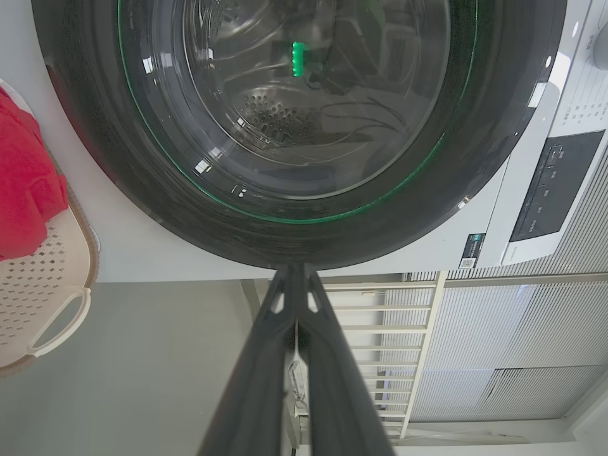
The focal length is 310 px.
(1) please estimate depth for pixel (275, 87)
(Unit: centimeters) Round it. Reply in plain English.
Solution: From the lens, pixel (275, 87) is about 38 cm away.
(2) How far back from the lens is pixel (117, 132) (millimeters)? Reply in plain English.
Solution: From the lens, pixel (117, 132) is about 344 mm away.
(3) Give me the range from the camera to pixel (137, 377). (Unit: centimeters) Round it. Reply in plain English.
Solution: Pixel (137, 377) sits 78 cm from the camera.
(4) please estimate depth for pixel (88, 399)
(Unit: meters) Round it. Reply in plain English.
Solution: Pixel (88, 399) sits 0.60 m from the camera.
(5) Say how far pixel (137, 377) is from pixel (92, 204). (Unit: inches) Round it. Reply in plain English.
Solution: Straight-line distance, pixel (137, 377) to pixel (92, 204): 23 in.
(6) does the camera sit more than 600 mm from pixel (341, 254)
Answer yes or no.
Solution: No
